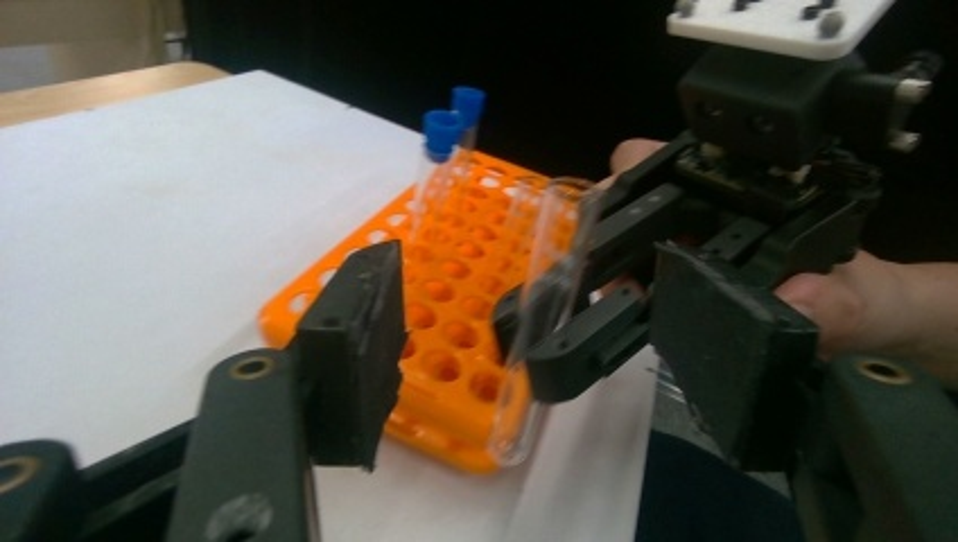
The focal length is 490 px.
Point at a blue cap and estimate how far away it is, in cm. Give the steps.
Pixel: (441, 120)
Endpoints: (442, 111), (442, 161)
Size in the image = 161 - 111 = 50 px
Physical size ≈ 2.2 cm
Depth = focal length · physical size / size in the image = 490 · 2.2 / 50 = 21.6 cm
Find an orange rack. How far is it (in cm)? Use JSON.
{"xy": [464, 265], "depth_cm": 27.6}
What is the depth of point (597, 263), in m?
0.174
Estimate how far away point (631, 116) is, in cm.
96.9
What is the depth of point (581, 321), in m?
0.141
